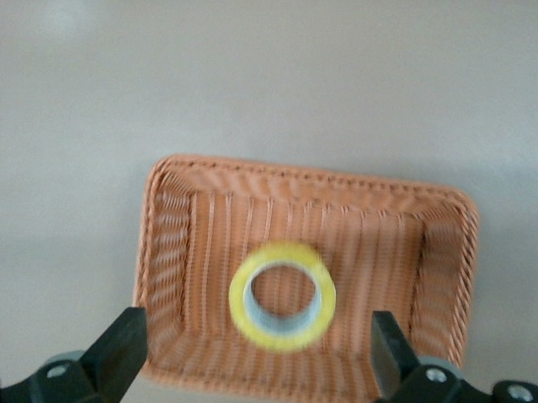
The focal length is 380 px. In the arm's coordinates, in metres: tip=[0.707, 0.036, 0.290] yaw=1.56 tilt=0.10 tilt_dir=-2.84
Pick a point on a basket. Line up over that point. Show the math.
Basket: at (165, 243)
Where the gripper would land: (282, 245)
Offset right in the image ≈ -0.131 m
Offset up in the image ≈ 0.005 m
Image right, in the arm's axes = (cos(yaw), sin(yaw)) = (cos(1.56), sin(1.56)) = (0.011, 1.000)
Image up, in the arm's axes = (-sin(yaw), cos(yaw)) = (-1.000, 0.011)
Move = offset right × image right + offset up × image up = -0.131 × (0.011, 1.000) + 0.005 × (-1.000, 0.011) = (-0.006, -0.131) m
Target = tip + move = (0.707, 0.036) + (-0.006, -0.131) = (0.701, -0.095) m
Length of the move = √((-0.006)² + (-0.131)²) = 0.131 m
Lined up to begin with (within 0.02 m)? 0.131 ≥ 0.02, so no
